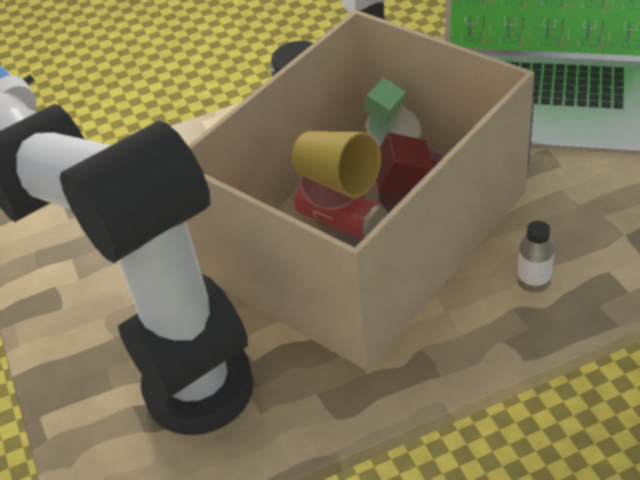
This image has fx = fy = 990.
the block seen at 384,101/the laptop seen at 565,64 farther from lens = The laptop.
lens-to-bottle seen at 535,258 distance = 1.30 m.
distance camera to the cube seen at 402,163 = 1.37 m.
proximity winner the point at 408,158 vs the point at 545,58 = The point at 408,158.
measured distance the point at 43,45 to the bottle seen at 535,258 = 2.52 m.
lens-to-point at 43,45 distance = 3.39 m.
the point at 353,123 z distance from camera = 1.59 m.
